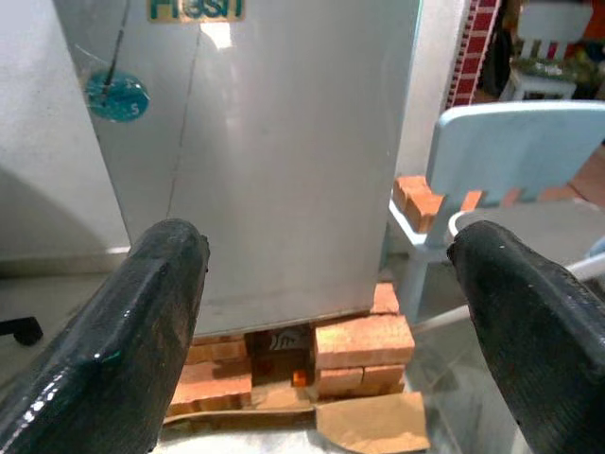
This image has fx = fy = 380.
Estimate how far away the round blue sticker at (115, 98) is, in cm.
50.4
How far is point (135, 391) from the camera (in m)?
0.063
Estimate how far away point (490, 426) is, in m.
0.864
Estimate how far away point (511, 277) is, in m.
0.076
